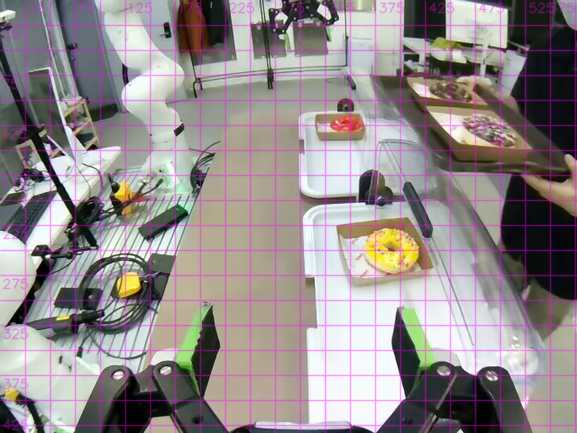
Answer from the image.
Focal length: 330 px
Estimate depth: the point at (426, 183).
about 43.4cm
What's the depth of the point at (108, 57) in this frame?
about 341.1cm
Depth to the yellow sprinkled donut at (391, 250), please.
about 54.2cm
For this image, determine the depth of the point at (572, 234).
about 42.9cm
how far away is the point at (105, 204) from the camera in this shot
about 100.7cm
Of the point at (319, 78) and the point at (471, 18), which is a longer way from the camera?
the point at (319, 78)
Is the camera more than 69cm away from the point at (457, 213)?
no
